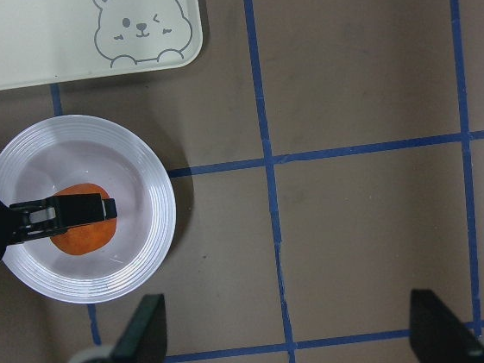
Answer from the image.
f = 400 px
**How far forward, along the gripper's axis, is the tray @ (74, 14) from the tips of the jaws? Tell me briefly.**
The gripper's remaining advance to be level with the tray @ (74, 14) is 13.0in.

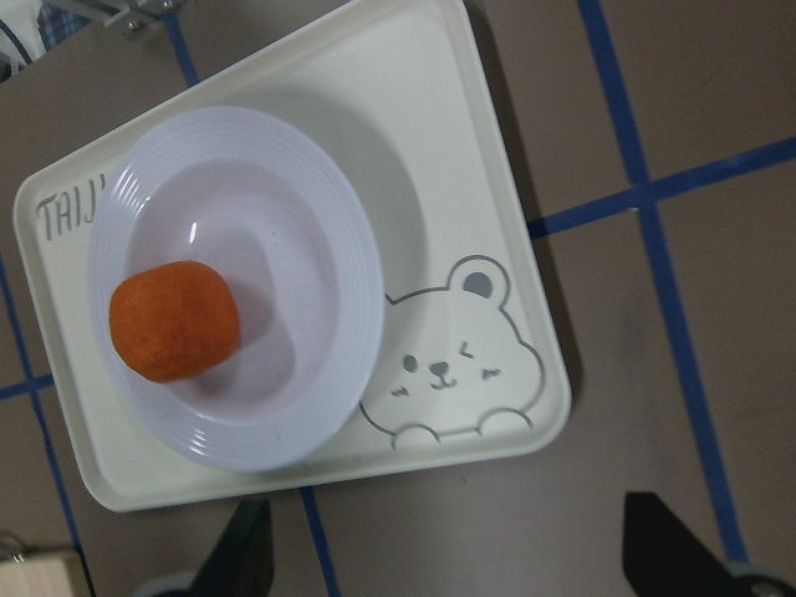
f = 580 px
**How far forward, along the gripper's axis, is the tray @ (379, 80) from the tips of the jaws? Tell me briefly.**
The gripper's remaining advance to be level with the tray @ (379, 80) is 7.3in.

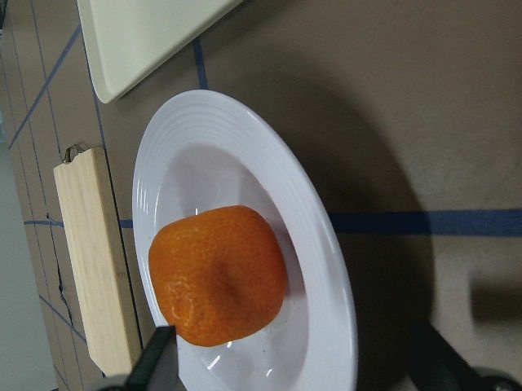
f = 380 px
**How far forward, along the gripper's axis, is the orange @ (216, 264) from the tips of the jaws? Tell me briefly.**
The gripper's remaining advance to be level with the orange @ (216, 264) is 0.7in.

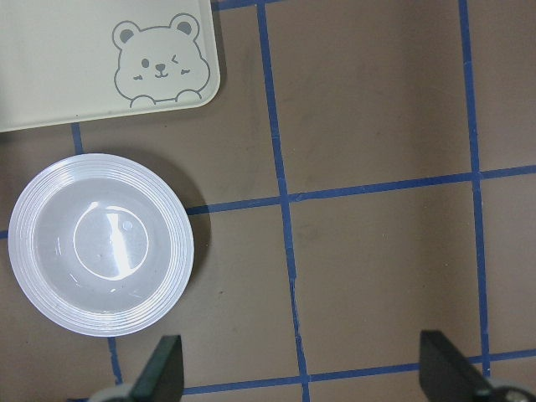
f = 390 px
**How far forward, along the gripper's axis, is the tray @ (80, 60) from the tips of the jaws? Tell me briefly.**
The gripper's remaining advance to be level with the tray @ (80, 60) is 12.9in.

